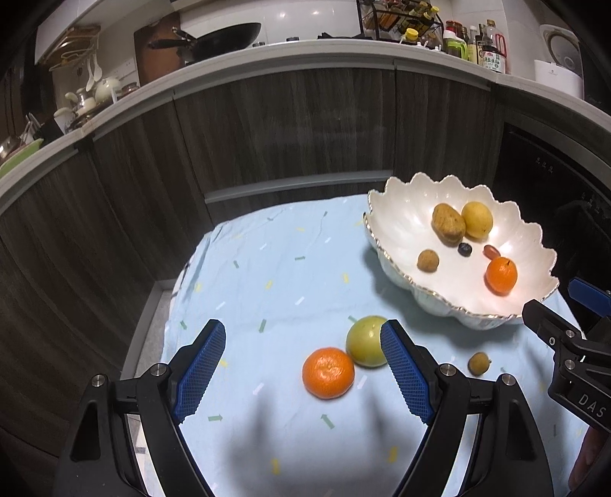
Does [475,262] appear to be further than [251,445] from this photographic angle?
Yes

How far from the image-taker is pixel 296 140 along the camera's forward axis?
56.4 centimetres

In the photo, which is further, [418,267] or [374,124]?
[374,124]

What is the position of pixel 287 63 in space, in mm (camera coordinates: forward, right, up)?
(417, -37, 474)

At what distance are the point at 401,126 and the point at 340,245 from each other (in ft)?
1.51

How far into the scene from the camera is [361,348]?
7.24 inches

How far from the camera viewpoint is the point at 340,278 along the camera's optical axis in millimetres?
284

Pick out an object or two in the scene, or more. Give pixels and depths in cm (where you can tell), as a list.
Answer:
- wok (225, 38)
- rice cooker (561, 57)
- light blue cloth (267, 268): 30.9 cm
- longan (478, 363): 16.3 cm
- white scalloped bowl (393, 218): 32.0 cm
- green fruit (365, 341): 18.3 cm

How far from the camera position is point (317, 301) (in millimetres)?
262

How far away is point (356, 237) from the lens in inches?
13.33

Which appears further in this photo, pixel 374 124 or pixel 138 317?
pixel 138 317

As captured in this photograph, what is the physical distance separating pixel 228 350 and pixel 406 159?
669 millimetres

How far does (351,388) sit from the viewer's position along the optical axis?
0.18 metres

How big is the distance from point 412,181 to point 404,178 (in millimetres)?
364

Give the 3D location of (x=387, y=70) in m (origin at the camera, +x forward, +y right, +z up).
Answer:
(0.424, 0.218, 0.487)

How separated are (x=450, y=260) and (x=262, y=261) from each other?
0.853ft

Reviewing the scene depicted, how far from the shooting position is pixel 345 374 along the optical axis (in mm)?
171

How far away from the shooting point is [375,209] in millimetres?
295
